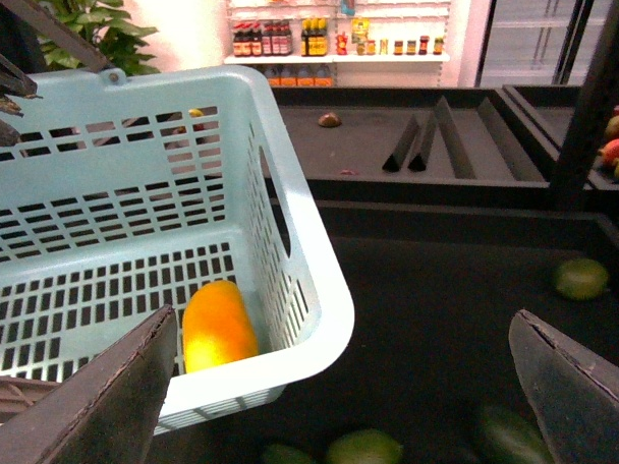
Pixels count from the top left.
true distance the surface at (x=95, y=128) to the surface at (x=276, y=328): 9.7 in
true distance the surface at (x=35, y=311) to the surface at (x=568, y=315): 28.6 in
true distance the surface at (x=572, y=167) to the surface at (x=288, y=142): 25.8 in
